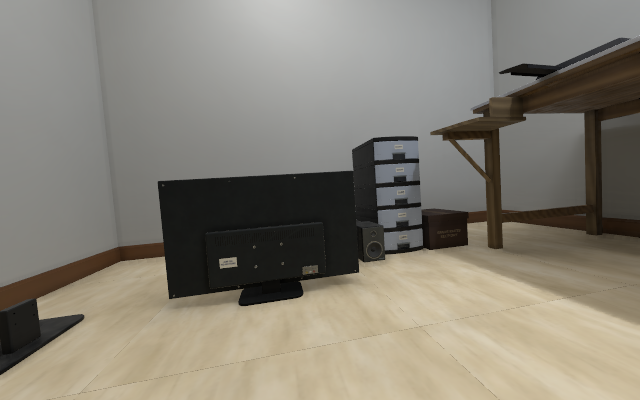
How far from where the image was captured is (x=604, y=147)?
1450mm

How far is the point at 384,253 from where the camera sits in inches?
48.46

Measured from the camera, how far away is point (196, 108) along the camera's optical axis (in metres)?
1.663

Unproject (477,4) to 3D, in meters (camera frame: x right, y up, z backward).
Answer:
(1.394, 1.730, -2.068)

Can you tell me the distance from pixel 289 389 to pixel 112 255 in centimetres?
165.8

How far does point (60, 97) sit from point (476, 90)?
293.9 centimetres

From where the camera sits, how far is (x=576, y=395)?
0.415m

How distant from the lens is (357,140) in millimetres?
1897

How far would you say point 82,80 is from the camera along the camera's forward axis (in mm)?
1397

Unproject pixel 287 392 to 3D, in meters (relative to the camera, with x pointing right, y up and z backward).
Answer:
(-0.064, -0.380, -0.462)

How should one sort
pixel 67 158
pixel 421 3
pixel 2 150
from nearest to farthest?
1. pixel 2 150
2. pixel 67 158
3. pixel 421 3

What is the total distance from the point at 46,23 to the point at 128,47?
0.414m

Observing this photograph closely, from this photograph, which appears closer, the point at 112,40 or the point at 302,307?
the point at 302,307

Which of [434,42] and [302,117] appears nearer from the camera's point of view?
[302,117]

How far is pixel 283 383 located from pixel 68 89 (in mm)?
1836

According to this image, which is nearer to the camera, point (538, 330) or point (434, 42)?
point (538, 330)

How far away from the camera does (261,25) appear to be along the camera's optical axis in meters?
1.729

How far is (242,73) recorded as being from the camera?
171.4 cm

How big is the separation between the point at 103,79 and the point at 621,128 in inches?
127.38

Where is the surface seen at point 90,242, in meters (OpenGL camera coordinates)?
(-1.340, -0.248, -1.364)

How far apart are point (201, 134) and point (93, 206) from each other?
0.771 m

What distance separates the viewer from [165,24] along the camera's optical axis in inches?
63.36

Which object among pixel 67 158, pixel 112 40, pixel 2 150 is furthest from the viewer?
pixel 112 40
